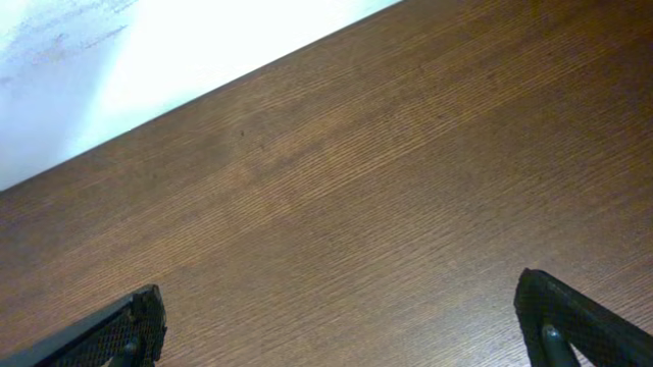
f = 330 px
Q: From where this photo was taken, how far away is the surface at (473,41)?
A: The surface at (473,41) sits about 33.2 centimetres away.
Q: Estimate depth: the surface at (586,309).
A: I'd estimate 6.8 centimetres.
Q: Say whether the surface at (507,327) is located less than 20 centimetres from the camera that shot this. Yes or no?
A: no
Q: Report the point-to-point distance between the surface at (507,327) and the surface at (473,41).
A: ~27.3 centimetres
Q: Estimate how far from the lens the surface at (263,122) is.
A: Close to 32.9 centimetres.
Q: Depth estimate for the surface at (18,303), please.
A: Roughly 31.0 centimetres from the viewpoint.
Q: How far into the scene is the surface at (181,84), counting from the camera?
A: Looks like 31.0 centimetres.
Q: please estimate depth for the surface at (624,165)
A: I'd estimate 30.1 centimetres.
